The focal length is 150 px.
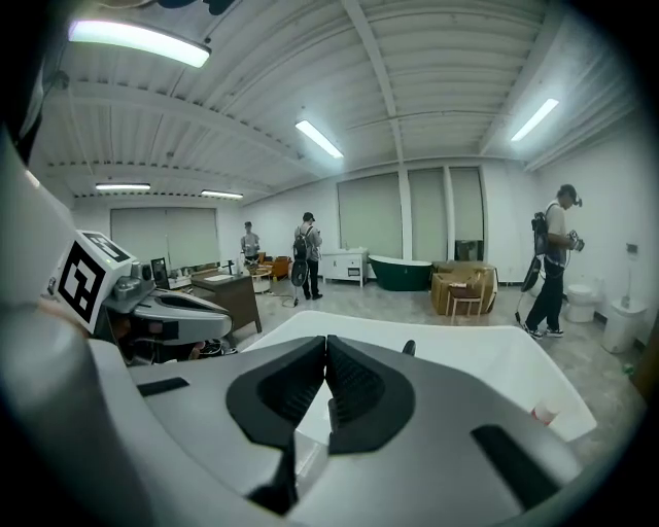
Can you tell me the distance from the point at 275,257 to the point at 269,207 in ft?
5.47

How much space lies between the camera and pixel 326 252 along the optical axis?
3.56 m

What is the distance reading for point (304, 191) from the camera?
4.11 metres

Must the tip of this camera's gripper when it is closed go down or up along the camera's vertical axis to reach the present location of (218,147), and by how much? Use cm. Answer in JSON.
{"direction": "up", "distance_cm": 200.8}

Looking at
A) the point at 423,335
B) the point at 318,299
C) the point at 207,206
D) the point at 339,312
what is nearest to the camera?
the point at 423,335

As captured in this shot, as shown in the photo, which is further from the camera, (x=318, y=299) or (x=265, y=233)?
(x=265, y=233)

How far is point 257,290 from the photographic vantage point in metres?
3.30

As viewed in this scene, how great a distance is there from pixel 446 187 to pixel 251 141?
3.70 m

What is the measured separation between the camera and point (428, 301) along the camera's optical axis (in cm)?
230.5

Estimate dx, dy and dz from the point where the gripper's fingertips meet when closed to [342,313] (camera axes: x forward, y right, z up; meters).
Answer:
(2.145, 0.185, -0.735)

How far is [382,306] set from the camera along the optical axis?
2.35 metres

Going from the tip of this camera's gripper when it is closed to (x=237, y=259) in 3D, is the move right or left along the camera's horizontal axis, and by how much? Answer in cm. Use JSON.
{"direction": "left", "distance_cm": 114.9}

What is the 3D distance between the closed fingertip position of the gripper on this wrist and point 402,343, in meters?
0.84

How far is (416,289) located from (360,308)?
1294 mm

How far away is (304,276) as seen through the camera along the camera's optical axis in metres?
2.52

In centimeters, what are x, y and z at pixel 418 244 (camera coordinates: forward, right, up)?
(318.7, 196.1, 36.5)

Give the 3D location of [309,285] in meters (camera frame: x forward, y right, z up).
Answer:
(2.909, -0.398, -0.472)

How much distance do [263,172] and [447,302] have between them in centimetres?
449.6

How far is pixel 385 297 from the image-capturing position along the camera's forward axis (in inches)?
104.64

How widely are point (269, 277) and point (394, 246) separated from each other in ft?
10.58

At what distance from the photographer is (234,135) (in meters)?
1.61

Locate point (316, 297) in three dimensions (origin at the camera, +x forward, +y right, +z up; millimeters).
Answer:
(2875, -260, -701)

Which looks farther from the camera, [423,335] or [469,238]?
[469,238]

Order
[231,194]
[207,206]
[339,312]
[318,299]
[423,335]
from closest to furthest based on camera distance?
1. [423,335]
2. [339,312]
3. [318,299]
4. [231,194]
5. [207,206]

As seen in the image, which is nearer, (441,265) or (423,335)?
(423,335)

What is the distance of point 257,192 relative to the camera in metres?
4.73

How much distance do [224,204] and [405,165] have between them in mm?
5736
